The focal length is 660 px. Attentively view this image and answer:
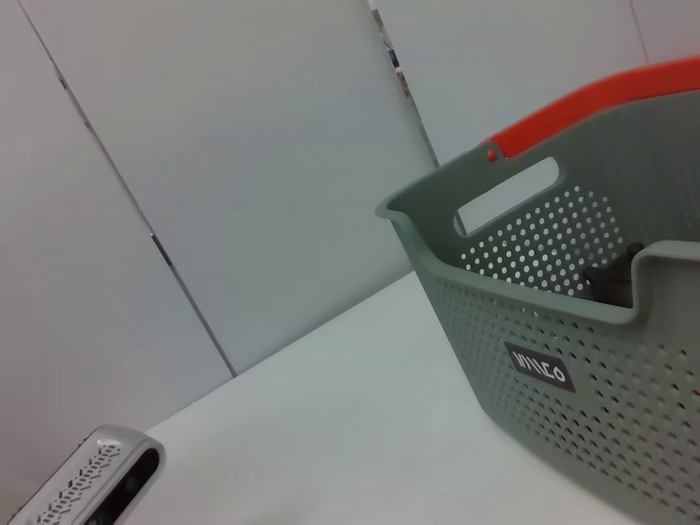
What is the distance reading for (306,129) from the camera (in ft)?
2.853

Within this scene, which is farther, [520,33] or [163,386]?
[163,386]

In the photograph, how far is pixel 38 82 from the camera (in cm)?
75.8

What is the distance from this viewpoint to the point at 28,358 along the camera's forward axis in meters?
0.789

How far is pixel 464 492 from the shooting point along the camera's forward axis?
47.5 centimetres

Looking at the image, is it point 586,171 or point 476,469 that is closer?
point 476,469

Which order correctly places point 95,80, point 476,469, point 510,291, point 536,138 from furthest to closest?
1. point 95,80
2. point 536,138
3. point 476,469
4. point 510,291

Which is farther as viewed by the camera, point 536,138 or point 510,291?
point 536,138

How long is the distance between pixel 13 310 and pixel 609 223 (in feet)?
2.153

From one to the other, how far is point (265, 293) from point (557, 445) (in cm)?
52.4

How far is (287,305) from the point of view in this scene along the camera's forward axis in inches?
35.15

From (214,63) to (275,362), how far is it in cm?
38.1

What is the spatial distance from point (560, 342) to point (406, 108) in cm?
62.4

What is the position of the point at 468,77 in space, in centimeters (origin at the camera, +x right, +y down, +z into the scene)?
(13.1, -22.1, 78.4)

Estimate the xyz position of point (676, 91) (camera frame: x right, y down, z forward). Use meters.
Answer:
(0.245, -0.133, 0.514)

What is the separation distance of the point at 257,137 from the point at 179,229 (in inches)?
6.01

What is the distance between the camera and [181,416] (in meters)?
0.831

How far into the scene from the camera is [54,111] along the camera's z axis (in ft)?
2.514

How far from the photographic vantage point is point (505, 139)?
1.835ft

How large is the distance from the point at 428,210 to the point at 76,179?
46.2 centimetres

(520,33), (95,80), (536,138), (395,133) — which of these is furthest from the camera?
(395,133)

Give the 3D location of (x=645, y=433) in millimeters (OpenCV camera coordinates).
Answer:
(141, 82, 326)

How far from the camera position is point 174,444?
0.764m
